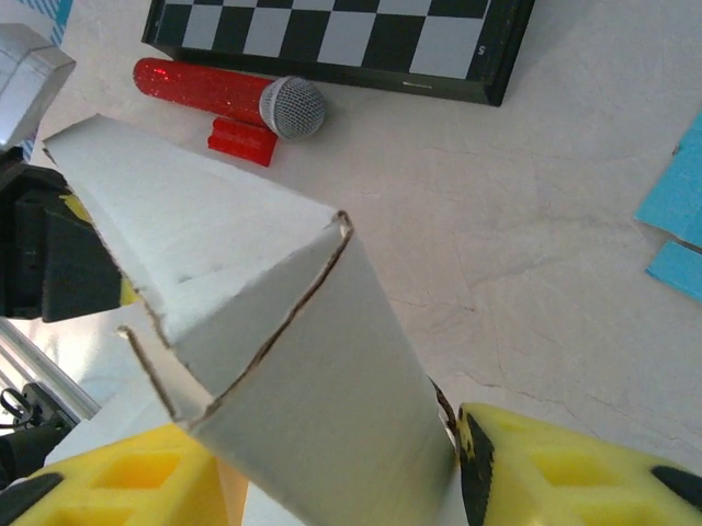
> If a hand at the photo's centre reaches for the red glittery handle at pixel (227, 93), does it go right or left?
left
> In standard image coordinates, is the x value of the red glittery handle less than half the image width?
yes
